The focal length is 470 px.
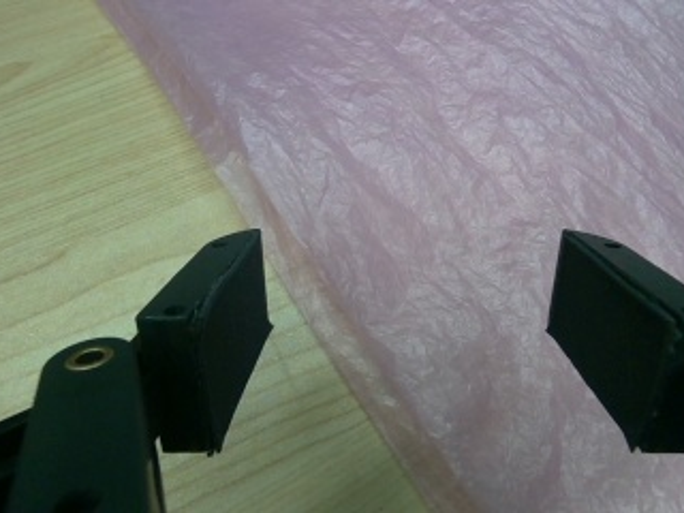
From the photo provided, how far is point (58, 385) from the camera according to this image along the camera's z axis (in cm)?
6.5

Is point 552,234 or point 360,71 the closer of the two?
point 552,234

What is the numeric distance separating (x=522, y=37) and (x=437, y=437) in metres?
0.157

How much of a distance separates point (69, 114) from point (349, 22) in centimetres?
11.3

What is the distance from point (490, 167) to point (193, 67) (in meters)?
0.120

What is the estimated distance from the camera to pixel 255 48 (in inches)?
7.36

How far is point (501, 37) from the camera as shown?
0.182 m

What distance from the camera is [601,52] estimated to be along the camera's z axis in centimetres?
17.5

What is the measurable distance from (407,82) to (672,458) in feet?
0.470

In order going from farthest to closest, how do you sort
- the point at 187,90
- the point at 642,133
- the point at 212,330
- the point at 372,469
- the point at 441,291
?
1. the point at 187,90
2. the point at 642,133
3. the point at 441,291
4. the point at 372,469
5. the point at 212,330

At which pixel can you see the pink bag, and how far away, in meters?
(518,161), 0.152 meters

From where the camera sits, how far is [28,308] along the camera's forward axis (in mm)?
138

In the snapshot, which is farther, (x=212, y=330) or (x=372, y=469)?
(x=372, y=469)

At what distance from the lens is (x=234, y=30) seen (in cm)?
19.3

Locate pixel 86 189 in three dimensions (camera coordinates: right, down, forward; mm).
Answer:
(-83, -22, 158)

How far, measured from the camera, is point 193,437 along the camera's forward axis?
75 mm

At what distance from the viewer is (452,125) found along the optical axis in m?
0.161

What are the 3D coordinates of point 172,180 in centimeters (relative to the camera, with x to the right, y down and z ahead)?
(-5.6, -2.5, 15.7)
